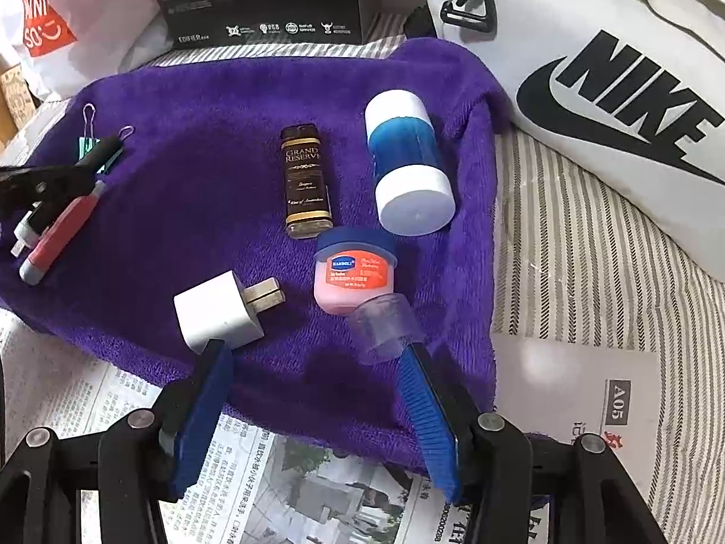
Scanning the photo from its left edge to its right, does the centre come before or after the white plug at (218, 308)? after
To push the white plug off the farther of the photo's left and right edges, which side of it do I poke, left or right? left
